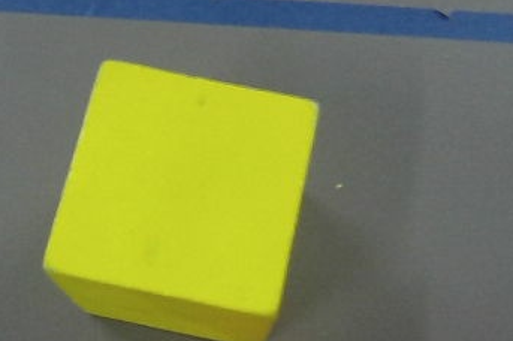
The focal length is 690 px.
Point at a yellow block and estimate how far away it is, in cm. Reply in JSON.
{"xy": [178, 211], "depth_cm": 15.3}
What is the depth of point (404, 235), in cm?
21.3
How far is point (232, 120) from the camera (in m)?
0.158
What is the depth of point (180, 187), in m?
0.154
